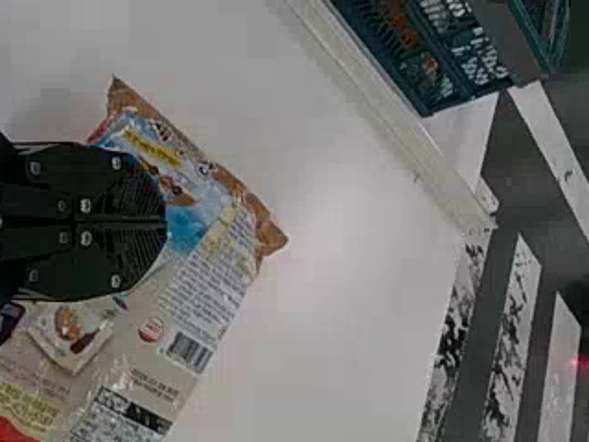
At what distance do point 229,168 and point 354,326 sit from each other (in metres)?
0.214

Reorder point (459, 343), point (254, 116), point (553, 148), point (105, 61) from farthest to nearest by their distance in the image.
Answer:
point (553, 148), point (459, 343), point (254, 116), point (105, 61)

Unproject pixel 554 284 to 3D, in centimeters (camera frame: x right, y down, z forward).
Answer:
(190.0, 46.3, 292.3)

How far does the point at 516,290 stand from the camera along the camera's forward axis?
8.141 feet

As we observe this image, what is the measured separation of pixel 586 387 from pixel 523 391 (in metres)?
1.197

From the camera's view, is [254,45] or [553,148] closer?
[254,45]

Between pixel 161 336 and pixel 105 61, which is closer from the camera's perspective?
pixel 161 336

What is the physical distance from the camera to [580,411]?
118.26 inches

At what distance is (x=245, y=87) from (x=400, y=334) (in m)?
0.326

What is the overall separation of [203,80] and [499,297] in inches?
95.39

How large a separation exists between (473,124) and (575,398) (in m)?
3.258

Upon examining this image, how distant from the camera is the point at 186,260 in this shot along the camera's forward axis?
264 millimetres

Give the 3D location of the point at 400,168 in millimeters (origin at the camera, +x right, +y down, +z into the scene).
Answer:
(133, -66, 506)

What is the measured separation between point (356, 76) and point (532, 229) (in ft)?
9.189

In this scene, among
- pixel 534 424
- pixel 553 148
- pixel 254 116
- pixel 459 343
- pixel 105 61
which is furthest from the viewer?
pixel 553 148

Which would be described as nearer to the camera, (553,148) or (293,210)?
(293,210)

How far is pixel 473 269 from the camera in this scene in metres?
2.164

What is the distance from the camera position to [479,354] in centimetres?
211.3

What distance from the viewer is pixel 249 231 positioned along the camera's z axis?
30.0 cm

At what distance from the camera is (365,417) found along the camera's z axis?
42.2 cm

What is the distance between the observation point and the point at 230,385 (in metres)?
0.325

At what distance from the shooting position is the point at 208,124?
1.102ft

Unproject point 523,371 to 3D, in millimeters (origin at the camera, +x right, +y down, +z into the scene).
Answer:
(1392, 913, 2434)
